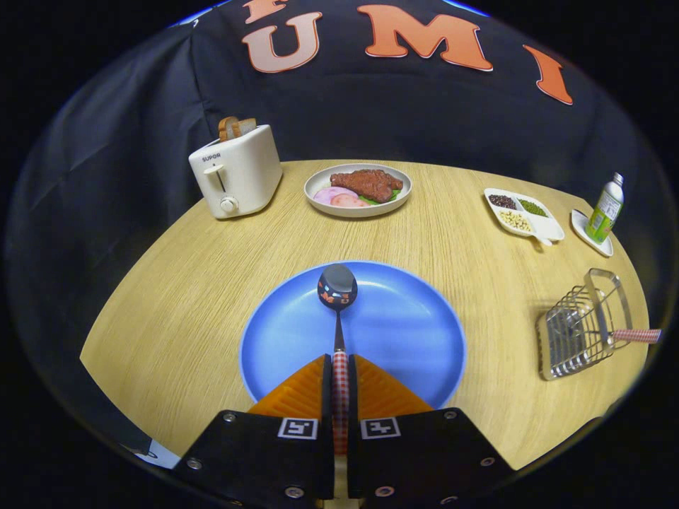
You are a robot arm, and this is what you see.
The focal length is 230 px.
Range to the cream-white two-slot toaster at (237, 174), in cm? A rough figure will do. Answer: Approximately 34 centimeters
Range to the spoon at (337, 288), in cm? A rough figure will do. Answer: Approximately 20 centimeters
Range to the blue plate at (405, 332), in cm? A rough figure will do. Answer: Approximately 21 centimeters
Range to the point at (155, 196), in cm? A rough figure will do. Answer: Approximately 68 centimeters
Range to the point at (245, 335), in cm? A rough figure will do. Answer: Approximately 19 centimeters
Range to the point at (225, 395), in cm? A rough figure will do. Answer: Approximately 17 centimeters
